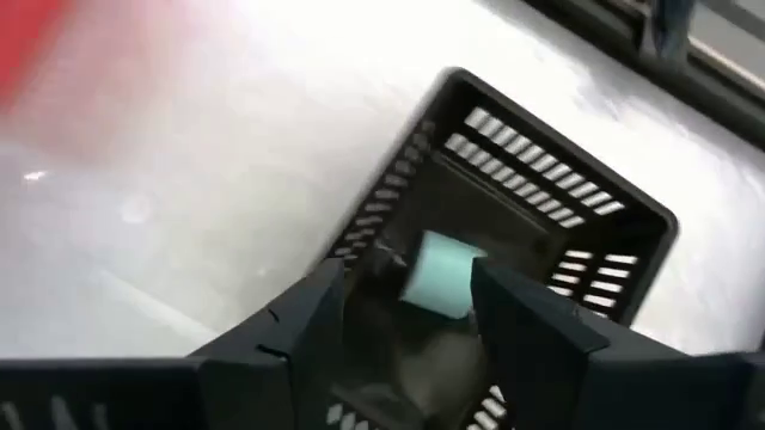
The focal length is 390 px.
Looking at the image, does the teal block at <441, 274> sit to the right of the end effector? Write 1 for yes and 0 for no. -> 1
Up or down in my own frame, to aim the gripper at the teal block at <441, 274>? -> Shift down.
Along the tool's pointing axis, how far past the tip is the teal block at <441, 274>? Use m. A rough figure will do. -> Something like 0.06 m.
